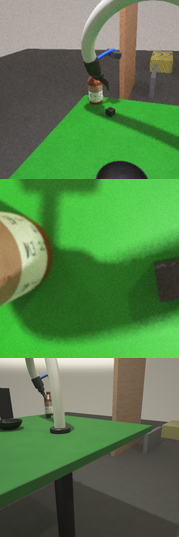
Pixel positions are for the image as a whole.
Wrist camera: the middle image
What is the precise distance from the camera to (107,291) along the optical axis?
0.247 m

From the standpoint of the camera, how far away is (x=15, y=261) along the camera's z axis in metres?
0.180

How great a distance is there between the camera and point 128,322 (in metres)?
0.247

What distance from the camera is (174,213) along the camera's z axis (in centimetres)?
22.9

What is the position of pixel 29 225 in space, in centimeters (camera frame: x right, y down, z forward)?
(-4.6, -3.2, 22.8)

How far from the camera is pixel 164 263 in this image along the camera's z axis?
208 millimetres

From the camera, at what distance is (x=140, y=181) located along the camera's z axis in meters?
0.232

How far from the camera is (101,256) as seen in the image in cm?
24.5

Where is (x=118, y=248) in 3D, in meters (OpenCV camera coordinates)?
(0.024, -0.016, 0.241)

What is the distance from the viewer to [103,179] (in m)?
0.237

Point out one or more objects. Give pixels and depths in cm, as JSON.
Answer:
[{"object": "block", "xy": [176, 278], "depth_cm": 20.7}]
